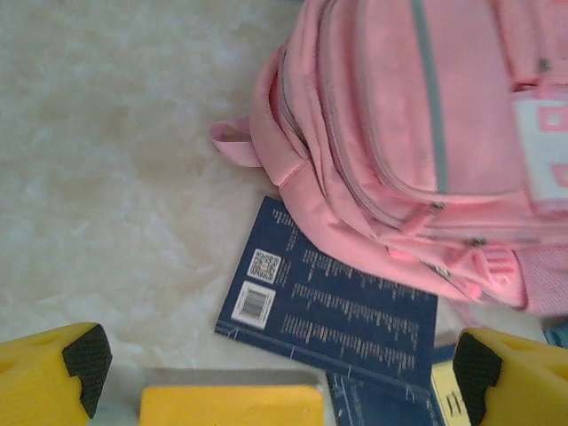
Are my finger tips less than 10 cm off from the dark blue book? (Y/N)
N.
